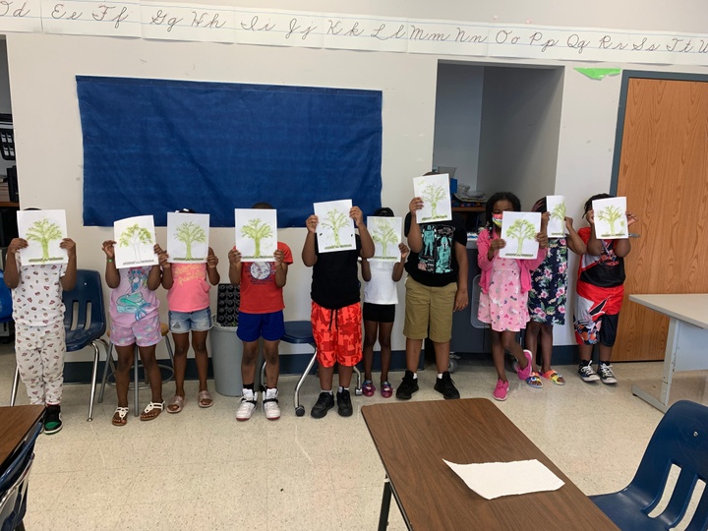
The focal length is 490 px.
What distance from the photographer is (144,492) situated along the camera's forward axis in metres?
2.26

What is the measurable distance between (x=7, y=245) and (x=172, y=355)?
2108 millimetres

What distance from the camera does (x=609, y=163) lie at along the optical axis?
382cm

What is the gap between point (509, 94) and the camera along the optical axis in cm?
455

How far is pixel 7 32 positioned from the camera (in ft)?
10.1

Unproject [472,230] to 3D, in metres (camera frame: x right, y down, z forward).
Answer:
(1.14, -0.34, 4.71)

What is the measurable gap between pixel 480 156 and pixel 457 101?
24.1 inches

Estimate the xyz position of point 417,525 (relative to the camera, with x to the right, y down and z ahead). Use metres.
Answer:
(0.14, 0.56, 1.06)

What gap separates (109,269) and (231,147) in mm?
1176

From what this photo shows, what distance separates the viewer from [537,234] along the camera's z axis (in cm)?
314

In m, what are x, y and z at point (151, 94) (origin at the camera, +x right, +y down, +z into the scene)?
(-1.35, -1.14, 3.26)

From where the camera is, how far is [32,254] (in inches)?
104

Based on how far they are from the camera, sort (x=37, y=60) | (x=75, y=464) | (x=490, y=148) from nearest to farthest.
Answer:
(x=75, y=464), (x=37, y=60), (x=490, y=148)

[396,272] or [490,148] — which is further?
[490,148]

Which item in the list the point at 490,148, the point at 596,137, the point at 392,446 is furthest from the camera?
the point at 490,148

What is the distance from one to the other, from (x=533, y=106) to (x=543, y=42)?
0.59 meters

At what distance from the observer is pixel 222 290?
3297 mm

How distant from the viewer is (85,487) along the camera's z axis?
2.29 m

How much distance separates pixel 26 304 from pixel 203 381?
111cm

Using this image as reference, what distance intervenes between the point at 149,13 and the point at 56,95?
813mm

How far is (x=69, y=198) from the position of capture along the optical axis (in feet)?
10.8

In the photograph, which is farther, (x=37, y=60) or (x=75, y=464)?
(x=37, y=60)

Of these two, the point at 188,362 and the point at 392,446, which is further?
the point at 188,362
